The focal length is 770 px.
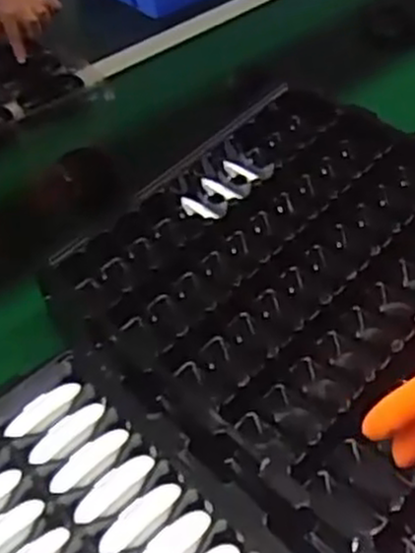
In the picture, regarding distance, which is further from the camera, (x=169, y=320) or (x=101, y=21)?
(x=101, y=21)

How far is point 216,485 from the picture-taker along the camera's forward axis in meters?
0.561

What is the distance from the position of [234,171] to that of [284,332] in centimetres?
20.2

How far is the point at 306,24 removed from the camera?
106.4 cm

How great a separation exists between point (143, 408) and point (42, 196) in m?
0.340

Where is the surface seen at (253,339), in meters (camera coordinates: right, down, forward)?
(0.039, 0.051, 0.650)

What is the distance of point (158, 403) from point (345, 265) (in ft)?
0.654

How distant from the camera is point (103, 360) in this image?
25.06 inches

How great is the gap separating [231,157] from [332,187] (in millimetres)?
114

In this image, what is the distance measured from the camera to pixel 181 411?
2.015ft

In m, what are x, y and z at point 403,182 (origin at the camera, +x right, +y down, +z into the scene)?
(0.188, -0.089, 0.718)

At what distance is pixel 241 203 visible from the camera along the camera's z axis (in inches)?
28.53

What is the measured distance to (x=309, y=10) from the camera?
43.90 inches

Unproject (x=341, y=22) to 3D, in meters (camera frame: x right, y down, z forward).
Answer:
(0.193, -0.369, 1.065)

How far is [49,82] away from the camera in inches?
40.84

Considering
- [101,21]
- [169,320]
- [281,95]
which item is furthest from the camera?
[101,21]

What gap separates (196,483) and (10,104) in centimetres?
63.1

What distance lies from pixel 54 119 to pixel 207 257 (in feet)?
1.295

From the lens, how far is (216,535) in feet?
1.813

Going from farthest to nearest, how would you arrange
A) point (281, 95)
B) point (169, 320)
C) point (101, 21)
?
point (101, 21) > point (281, 95) > point (169, 320)

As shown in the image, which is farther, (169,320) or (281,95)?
(281,95)

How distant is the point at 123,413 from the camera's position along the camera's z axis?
2.027ft
